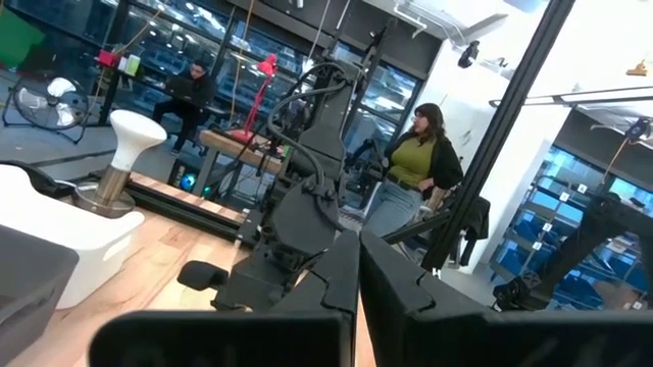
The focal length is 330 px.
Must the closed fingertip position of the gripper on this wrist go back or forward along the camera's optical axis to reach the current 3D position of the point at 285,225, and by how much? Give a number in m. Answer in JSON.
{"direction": "forward", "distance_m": 0.194}

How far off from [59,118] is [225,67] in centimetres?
174.5

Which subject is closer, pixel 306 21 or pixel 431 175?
pixel 431 175

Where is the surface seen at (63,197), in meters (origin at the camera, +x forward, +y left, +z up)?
(0.560, 0.454, -0.018)

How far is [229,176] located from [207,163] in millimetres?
1047

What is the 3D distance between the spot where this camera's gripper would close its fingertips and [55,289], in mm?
321

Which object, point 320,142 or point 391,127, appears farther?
point 391,127

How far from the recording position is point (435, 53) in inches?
159.66

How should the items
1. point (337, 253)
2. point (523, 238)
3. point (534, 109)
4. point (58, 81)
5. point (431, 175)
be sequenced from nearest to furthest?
point (337, 253)
point (431, 175)
point (58, 81)
point (534, 109)
point (523, 238)

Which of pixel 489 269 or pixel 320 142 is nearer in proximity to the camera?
pixel 320 142

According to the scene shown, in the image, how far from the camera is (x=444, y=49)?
375.6 cm

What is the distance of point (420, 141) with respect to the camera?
2360 millimetres

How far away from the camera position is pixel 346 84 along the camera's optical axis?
479mm

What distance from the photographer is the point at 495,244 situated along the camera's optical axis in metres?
3.79

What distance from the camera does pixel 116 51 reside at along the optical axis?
355.1 cm

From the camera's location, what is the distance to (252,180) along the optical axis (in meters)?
3.27

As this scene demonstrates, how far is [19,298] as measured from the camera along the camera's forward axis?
0.25 metres

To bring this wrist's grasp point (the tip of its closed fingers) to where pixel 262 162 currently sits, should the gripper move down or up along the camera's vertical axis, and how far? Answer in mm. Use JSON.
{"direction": "up", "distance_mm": 149}

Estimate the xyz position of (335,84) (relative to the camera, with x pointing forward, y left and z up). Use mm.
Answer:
(482, -10, 150)

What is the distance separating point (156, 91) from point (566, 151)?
472.5 cm

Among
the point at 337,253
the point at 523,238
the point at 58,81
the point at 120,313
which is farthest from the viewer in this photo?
the point at 523,238

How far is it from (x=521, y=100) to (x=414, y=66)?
3.72m

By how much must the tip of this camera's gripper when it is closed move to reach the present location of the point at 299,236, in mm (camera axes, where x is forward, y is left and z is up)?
(195, 37, -26)

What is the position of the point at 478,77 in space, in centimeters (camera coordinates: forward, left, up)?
(372.0, -169.1, 123.0)

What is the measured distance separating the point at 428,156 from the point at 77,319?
2.22 metres

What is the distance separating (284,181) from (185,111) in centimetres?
369.4

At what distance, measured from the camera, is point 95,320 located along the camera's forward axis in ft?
1.17
